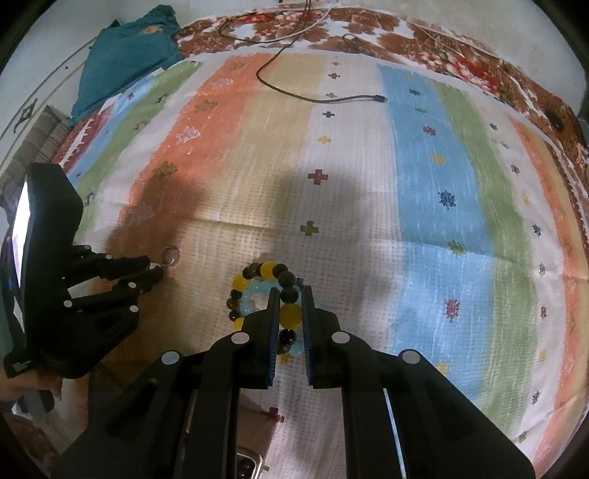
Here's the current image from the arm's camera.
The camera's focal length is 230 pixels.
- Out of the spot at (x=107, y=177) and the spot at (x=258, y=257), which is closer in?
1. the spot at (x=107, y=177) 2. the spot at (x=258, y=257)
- 2.
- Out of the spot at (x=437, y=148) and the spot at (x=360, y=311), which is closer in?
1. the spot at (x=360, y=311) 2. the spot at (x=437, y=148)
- 1.
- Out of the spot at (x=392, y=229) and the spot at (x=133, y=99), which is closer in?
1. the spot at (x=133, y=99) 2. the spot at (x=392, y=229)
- 2.
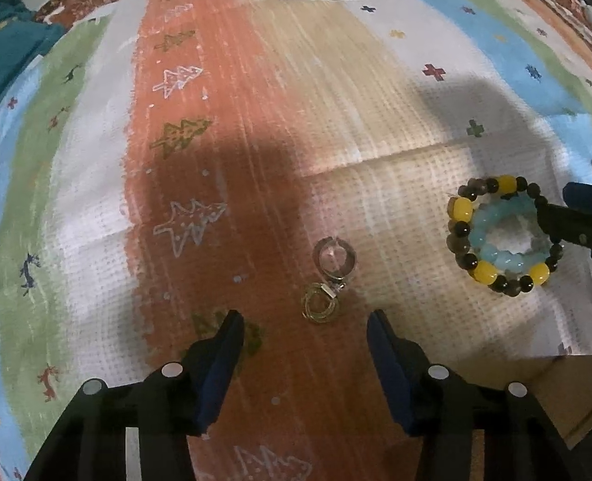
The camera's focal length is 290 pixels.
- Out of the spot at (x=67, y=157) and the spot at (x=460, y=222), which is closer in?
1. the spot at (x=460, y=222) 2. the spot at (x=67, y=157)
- 1.
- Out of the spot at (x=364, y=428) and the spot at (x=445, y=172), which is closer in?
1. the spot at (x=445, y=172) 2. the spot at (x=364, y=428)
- 2.
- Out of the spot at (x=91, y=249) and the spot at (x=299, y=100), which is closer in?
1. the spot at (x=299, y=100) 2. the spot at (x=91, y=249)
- 2.
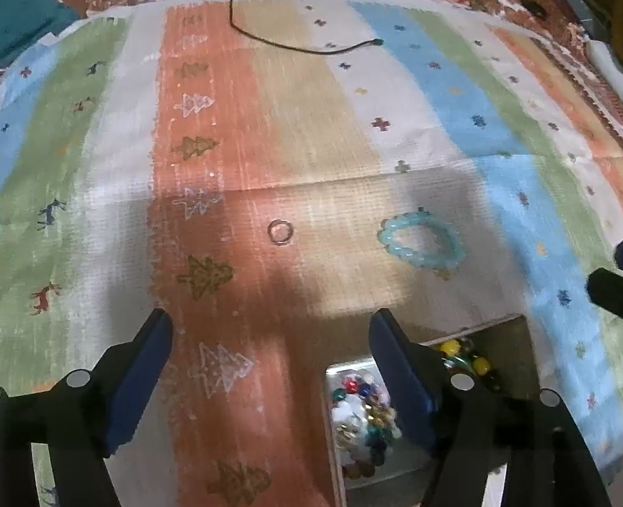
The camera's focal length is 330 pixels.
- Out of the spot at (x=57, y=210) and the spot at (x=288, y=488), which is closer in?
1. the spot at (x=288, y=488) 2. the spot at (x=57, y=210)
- 1.
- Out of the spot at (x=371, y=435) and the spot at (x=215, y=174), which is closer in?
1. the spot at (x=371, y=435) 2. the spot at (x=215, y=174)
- 1.
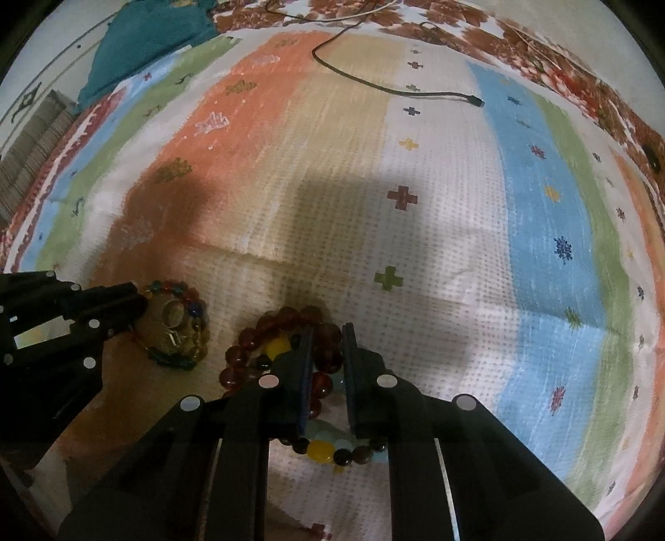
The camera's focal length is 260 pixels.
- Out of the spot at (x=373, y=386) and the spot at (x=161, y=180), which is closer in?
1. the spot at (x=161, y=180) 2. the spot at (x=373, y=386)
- 2.
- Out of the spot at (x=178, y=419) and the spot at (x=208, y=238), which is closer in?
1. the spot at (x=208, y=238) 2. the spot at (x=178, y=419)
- 2.
